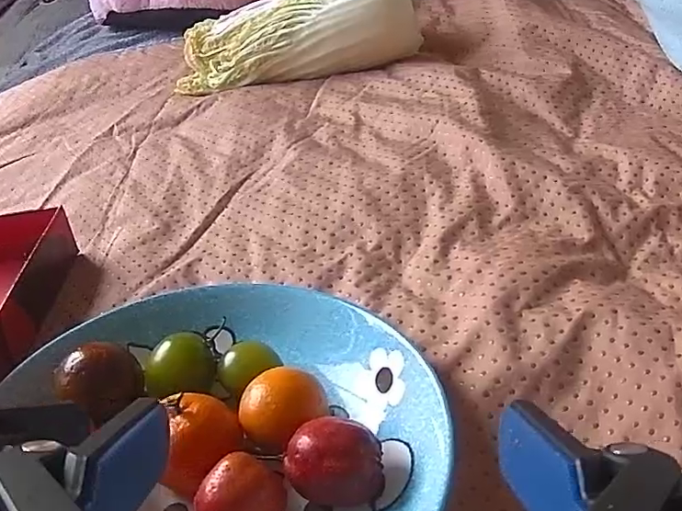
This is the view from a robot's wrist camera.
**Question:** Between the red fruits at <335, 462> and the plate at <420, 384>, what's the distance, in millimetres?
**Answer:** approximately 48 mm

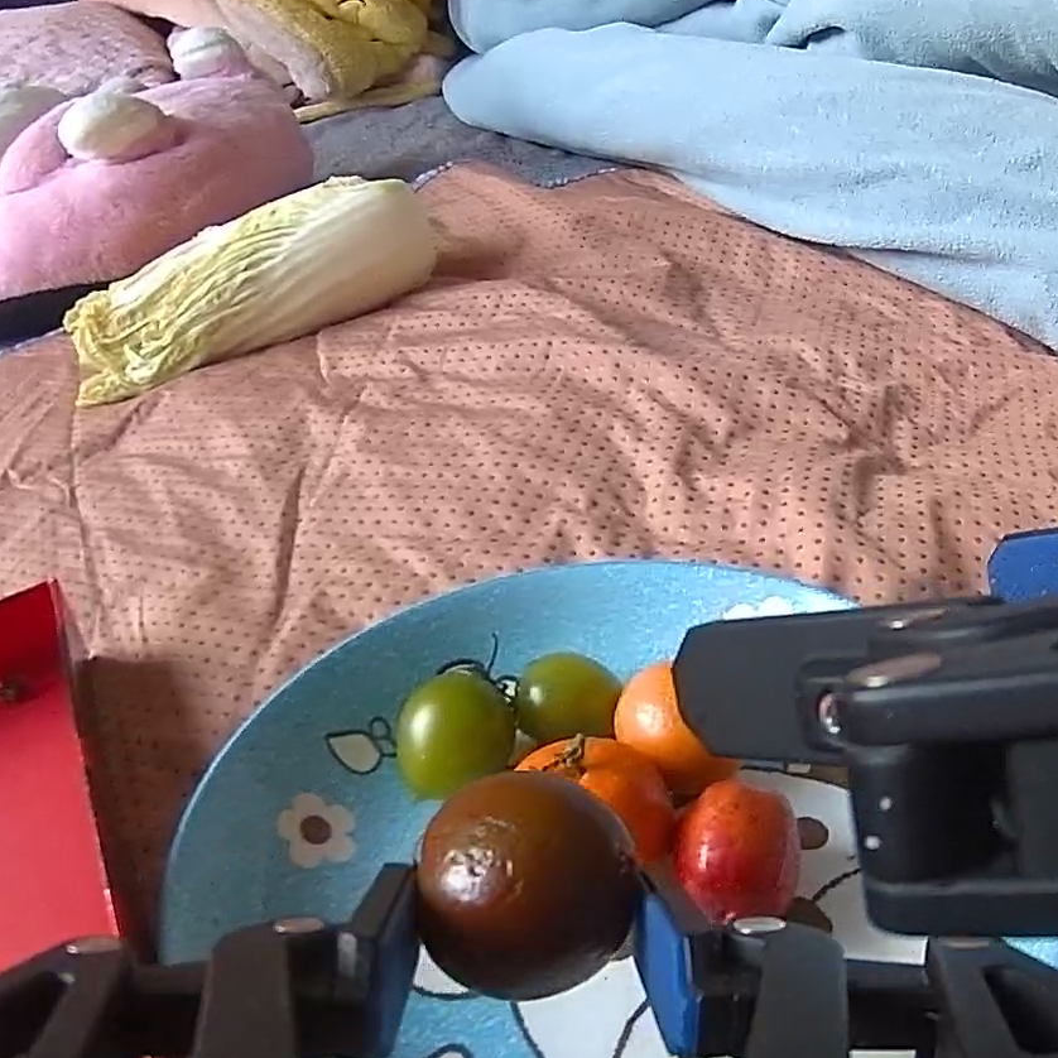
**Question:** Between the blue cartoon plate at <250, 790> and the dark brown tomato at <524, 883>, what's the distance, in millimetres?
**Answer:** approximately 121 mm

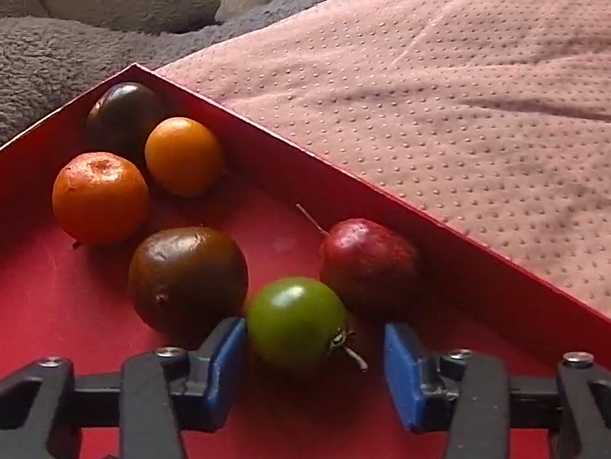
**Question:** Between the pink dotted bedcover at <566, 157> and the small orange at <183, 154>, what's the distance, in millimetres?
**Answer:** approximately 169 mm

